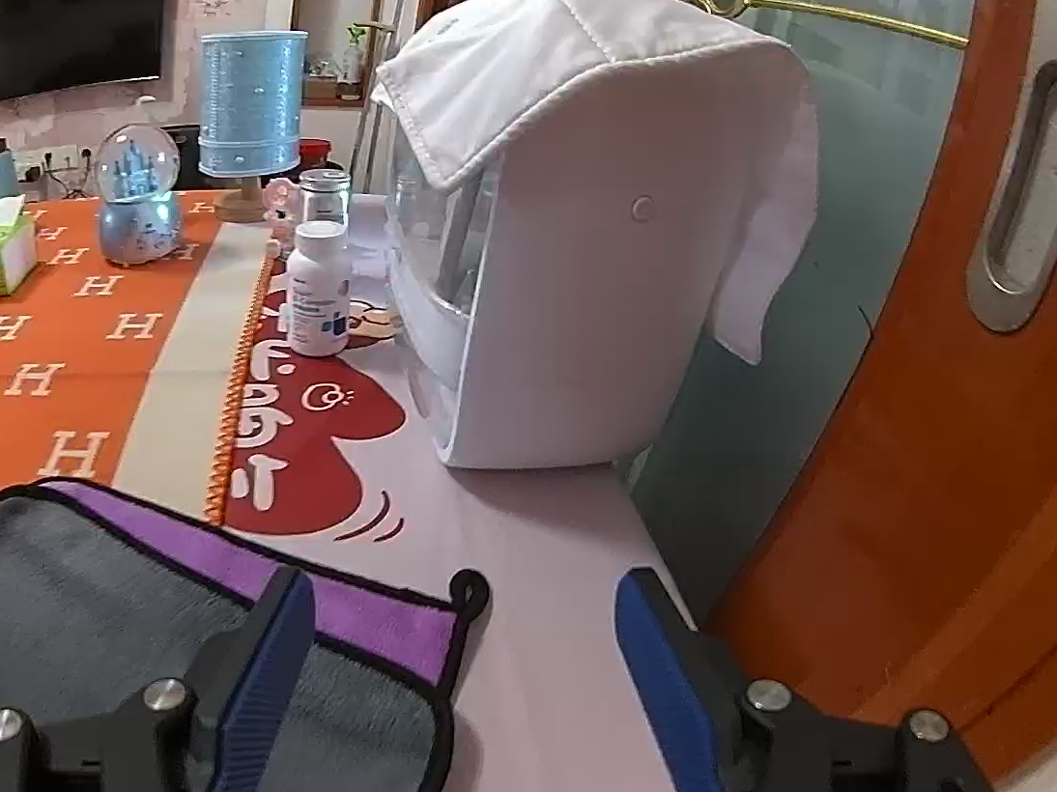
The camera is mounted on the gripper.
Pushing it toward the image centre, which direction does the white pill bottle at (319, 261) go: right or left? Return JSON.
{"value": "right"}
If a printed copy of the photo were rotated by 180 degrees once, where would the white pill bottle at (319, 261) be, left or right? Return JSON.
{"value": "right"}
